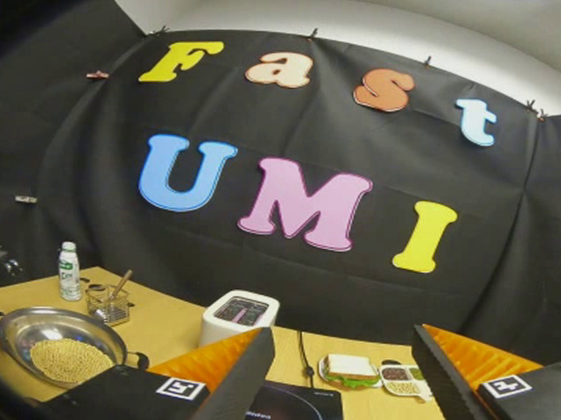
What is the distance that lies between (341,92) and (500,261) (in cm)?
90.8

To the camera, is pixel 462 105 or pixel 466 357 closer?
pixel 466 357

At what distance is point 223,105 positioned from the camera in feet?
2.877

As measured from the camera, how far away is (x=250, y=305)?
0.572 m

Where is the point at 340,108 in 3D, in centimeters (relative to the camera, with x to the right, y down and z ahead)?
(17.7, -38.8, 81.4)

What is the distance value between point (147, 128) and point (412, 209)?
1003 millimetres

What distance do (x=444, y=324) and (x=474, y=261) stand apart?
0.289m

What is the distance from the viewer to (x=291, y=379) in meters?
0.461

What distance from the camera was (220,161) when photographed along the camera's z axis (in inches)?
34.44

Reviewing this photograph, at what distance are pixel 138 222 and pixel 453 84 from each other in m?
1.339

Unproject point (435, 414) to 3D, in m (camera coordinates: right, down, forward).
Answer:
(0.282, 0.472, 0.304)

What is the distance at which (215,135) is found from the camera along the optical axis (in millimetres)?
879

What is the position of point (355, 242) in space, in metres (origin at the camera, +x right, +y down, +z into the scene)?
(0.230, 0.113, 0.793)

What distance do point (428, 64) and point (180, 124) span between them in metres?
0.975

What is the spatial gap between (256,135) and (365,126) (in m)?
0.357

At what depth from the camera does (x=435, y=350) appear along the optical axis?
89mm

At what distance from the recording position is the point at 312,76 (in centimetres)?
83.1

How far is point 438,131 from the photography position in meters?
0.761

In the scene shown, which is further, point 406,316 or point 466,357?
point 406,316

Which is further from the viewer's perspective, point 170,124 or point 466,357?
point 170,124

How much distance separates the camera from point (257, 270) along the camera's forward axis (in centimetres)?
83.9
